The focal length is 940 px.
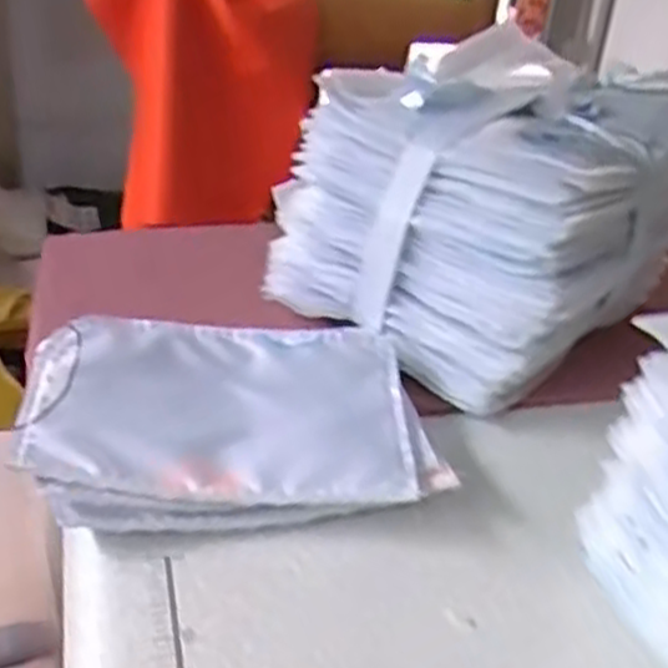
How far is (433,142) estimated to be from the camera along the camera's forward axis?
552mm

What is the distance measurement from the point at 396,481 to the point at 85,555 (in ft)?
0.53

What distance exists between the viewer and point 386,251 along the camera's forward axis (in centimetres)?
57.9

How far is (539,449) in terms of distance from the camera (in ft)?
1.88

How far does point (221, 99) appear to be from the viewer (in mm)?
1031

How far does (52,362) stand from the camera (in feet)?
1.75

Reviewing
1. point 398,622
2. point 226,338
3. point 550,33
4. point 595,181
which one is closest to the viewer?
point 398,622

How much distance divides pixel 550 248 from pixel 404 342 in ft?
0.35

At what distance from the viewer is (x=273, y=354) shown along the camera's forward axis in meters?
0.57

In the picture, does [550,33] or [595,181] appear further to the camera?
[550,33]

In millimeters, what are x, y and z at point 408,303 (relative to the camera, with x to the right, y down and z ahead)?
(46, -19, 589)

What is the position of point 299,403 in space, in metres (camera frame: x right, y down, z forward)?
(-0.020, 0.040, 0.540)

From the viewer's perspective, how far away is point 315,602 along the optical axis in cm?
45.1

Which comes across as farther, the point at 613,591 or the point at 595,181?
the point at 595,181

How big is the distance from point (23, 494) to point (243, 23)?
1.971 ft

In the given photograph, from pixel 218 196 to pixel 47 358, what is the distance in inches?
27.02

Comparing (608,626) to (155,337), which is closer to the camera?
(608,626)

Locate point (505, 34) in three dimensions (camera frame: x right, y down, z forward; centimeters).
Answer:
(12.9, -22.6, 72.1)

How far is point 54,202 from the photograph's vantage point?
2245mm

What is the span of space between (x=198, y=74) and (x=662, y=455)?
71.3 cm

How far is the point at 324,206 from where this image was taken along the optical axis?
600 mm

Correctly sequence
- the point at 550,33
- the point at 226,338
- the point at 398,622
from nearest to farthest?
the point at 398,622 < the point at 226,338 < the point at 550,33

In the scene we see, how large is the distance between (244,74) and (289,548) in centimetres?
67.2
